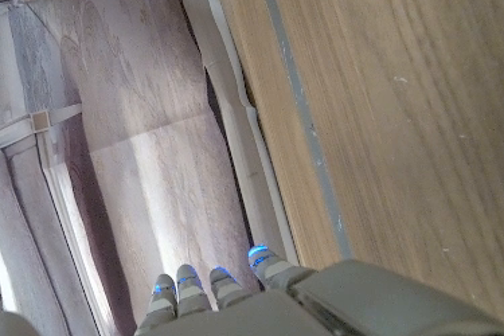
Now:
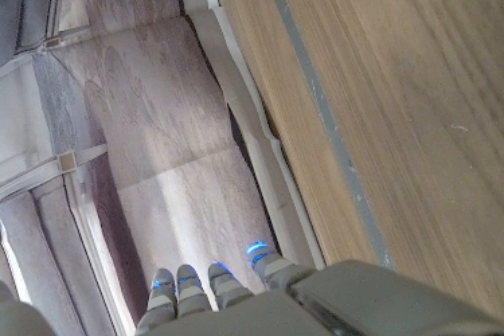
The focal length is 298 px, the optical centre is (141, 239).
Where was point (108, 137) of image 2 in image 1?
[83, 97]
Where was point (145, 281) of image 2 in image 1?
[115, 245]
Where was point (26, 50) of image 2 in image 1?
[1, 1]
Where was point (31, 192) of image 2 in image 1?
[3, 151]
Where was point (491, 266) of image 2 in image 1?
[420, 222]
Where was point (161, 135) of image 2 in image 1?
[137, 97]
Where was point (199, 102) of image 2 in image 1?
[177, 65]
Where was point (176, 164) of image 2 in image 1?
[150, 128]
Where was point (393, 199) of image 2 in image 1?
[346, 161]
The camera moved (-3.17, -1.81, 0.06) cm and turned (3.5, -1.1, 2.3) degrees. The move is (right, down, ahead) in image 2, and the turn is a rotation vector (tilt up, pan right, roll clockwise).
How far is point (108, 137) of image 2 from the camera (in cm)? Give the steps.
In image 1: (83, 97)
Lens distortion: small, but non-square pixels can throw off triangulation
Depth ≈ 41.1 cm
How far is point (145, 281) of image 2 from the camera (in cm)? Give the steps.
In image 1: (115, 245)
Lens distortion: small
Without the rotation = (115, 245) rotated by (-3.5, 1.1, -2.3) degrees = (121, 264)
Disparity in x = 121 - 145 = -24 px
Pixels from centre = 121 - 141 = -20 px
Depth = (focal length * move right - pixels from centre * move ahead) / disparity = (298 * (-3.17) - (-20) * 0.06) / (-24) = (-944.66 - (-1.2)) / (-24) = -943.46 / (-24) = 39.3 cm
